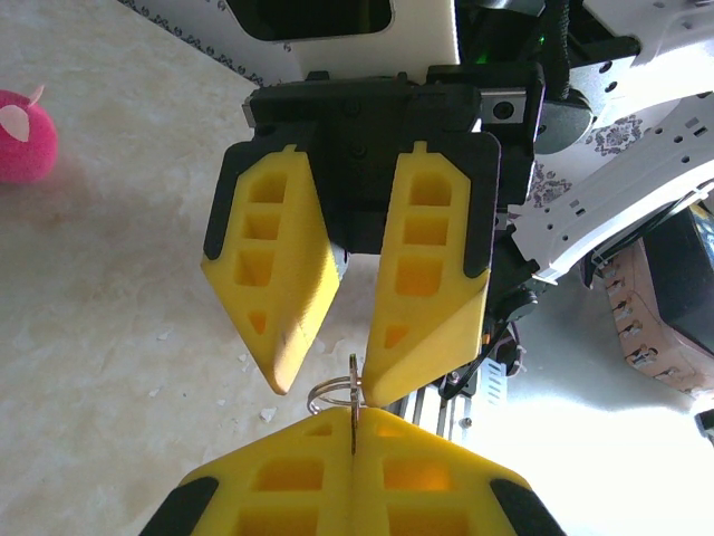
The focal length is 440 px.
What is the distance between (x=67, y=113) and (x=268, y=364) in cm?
51.9

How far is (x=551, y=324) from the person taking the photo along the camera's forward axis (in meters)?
0.660

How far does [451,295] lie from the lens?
4.00 inches

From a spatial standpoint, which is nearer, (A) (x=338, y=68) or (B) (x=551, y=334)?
(A) (x=338, y=68)

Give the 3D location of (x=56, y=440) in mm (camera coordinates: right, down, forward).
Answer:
(-210, 121, 311)

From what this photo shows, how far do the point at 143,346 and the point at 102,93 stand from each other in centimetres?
34.0

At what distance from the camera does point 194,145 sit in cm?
54.4

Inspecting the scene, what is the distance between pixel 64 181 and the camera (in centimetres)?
43.3

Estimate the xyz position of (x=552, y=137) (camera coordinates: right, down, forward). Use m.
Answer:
(0.104, -0.068, 0.223)

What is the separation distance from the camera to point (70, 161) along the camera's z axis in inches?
17.71

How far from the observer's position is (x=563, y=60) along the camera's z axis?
205 millimetres

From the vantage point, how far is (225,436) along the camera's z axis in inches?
14.32

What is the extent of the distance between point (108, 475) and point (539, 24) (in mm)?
382

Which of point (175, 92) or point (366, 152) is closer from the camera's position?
point (366, 152)

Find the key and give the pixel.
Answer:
[353, 402]

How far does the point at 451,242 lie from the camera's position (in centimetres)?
10.6

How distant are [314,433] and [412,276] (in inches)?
1.85

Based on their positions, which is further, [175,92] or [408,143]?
[175,92]
